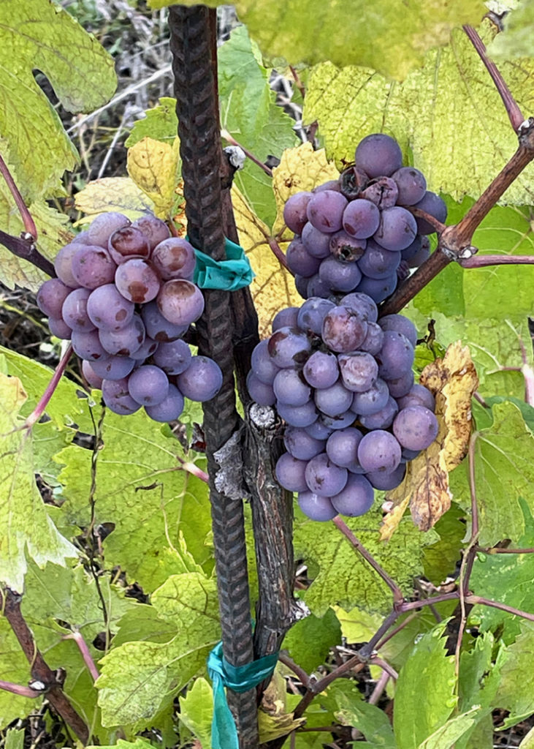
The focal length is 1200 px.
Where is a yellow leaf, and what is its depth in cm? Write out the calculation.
Location: (445, 445)
Opposite edges: (388, 540), (466, 347)
Size in pixels = sqrt((466 - 388)**2 + (540 - 347)**2) = 208 px
Actual size ~ 7.6 cm
Depth = focal length * actual size / size in pixels = 1200 * 7.6 / 208 = 43.8 cm
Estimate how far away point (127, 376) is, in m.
0.413
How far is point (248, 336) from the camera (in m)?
0.461
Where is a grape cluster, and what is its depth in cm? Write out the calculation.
Location: (343, 402)
Opposite edges: (330, 301), (356, 515)
Size in pixels = sqrt((356 - 330)**2 + (515 - 301)**2) = 216 px
Actual size ~ 7.5 cm
Depth = focal length * actual size / size in pixels = 1200 * 7.5 / 216 = 41.7 cm
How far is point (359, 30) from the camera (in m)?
0.309
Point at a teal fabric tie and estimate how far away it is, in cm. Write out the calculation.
Location: (223, 270)
Opposite edges: (194, 273), (250, 267)
Size in pixels = sqrt((250 - 194)**2 + (273 - 267)**2) = 56 px
Actual size ~ 2.0 cm
Depth = focal length * actual size / size in pixels = 1200 * 2.0 / 56 = 42.9 cm
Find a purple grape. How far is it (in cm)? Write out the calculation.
Location: (109, 308)
Opposite edges: (91, 291), (126, 324)
Size in pixels = sqrt((126 - 91)**2 + (324 - 291)**2) = 48 px
Actual size ~ 1.6 cm
Depth = focal length * actual size / size in pixels = 1200 * 1.6 / 48 = 40.0 cm
